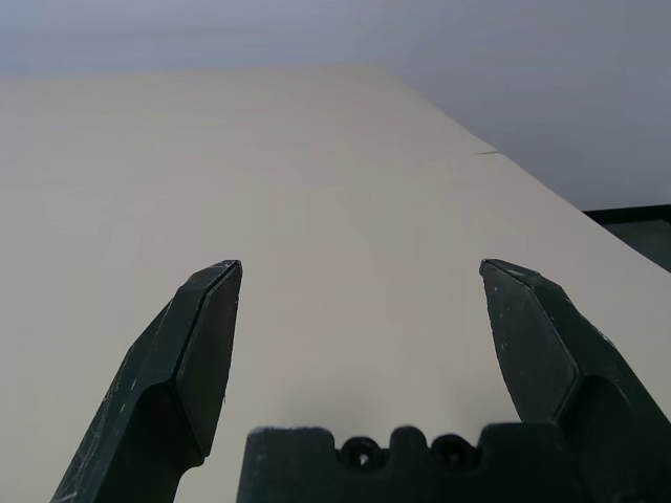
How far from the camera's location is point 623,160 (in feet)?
3.850

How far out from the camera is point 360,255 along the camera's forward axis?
0.270 meters

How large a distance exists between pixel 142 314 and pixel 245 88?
0.541 meters

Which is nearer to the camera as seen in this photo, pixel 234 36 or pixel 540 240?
pixel 540 240

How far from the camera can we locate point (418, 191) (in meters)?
0.348

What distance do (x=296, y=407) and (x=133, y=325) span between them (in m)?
0.103

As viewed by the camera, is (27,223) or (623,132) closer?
(27,223)

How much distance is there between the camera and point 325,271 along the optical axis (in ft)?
0.836

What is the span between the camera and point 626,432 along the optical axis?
0.067 metres

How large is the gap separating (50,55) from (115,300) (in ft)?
2.280

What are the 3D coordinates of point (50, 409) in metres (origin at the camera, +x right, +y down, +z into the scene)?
(-0.120, 0.069, 0.176)

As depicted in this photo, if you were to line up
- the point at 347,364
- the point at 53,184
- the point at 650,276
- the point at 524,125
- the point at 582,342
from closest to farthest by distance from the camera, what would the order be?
the point at 582,342, the point at 347,364, the point at 650,276, the point at 53,184, the point at 524,125

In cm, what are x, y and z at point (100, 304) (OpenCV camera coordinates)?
(-13.0, 3.2, 23.3)

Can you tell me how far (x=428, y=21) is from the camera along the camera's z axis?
821 mm

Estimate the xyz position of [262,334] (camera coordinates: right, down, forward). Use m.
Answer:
(-0.034, 0.044, 0.211)

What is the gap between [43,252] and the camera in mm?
280

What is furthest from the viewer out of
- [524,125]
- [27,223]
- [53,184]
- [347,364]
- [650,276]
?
[524,125]

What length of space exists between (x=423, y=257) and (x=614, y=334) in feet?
0.362

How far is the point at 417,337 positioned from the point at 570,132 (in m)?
1.106

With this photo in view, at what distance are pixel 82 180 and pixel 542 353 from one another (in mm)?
410

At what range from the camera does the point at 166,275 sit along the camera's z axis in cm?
25.5

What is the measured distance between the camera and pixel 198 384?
85 millimetres

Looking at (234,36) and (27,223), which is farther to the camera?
(234,36)
